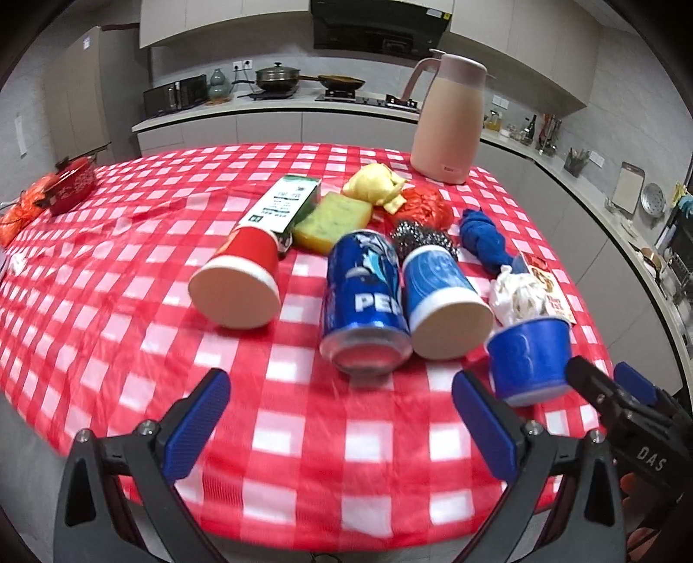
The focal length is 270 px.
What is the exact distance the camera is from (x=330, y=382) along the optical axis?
0.627 ft

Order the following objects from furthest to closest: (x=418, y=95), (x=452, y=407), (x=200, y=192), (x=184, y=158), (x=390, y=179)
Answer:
(x=418, y=95)
(x=184, y=158)
(x=200, y=192)
(x=390, y=179)
(x=452, y=407)

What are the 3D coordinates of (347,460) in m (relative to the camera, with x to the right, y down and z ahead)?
(0.006, 0.112, 0.153)

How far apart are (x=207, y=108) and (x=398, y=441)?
2.042 metres

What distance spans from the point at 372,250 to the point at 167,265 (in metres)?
0.234

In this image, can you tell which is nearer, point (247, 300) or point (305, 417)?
point (305, 417)

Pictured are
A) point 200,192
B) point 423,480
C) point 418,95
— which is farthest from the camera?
point 418,95

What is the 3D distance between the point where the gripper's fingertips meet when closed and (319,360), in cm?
7.5

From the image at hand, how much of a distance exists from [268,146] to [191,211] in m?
0.303

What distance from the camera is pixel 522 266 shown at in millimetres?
254

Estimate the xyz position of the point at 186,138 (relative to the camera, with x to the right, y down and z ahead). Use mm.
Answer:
(-1078, -1108, 1414)

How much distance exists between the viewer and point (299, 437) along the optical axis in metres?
0.162

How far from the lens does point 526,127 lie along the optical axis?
1484 millimetres

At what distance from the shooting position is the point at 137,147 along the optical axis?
1.407m

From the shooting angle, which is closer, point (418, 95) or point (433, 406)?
point (433, 406)

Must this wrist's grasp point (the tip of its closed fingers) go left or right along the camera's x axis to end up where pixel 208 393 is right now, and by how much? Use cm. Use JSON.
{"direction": "left", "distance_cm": 5.0}

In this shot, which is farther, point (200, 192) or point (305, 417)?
point (200, 192)

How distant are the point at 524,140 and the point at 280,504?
2.558 m

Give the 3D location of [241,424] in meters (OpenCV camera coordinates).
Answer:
(-0.069, 0.092, 0.163)

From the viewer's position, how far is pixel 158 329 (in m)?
0.204

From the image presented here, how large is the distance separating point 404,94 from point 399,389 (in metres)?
0.499

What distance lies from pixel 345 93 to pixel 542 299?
185.7 cm

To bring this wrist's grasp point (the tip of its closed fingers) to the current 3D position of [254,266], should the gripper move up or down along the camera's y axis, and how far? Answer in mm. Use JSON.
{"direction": "up", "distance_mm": 55}

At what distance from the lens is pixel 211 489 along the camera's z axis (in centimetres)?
12.6

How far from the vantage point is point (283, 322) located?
22.6 centimetres

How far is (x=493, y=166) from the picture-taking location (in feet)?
4.908

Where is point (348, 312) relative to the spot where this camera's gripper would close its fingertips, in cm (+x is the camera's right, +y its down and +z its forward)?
(0.6, -2.4, 2.9)
